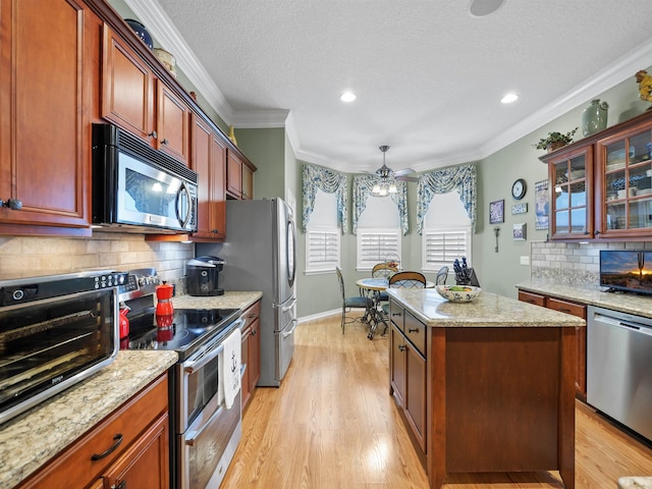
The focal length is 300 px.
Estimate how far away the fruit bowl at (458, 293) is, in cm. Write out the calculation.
Edge pixels: (436, 291), (480, 291)
True size ≈ 29.4 cm
Size in pixels = 480 − 436 = 44 px
Distance from the camera = focal length × true size / size in pixels = 300 × 29.4 / 44 = 200.5 cm
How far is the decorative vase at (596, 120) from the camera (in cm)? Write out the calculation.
Edge pixels: (594, 99), (594, 134)
True size ≈ 31.4 cm
Size in pixels = 134 − 99 = 35 px
Distance from the camera = focal length × true size / size in pixels = 300 × 31.4 / 35 = 269.1 cm
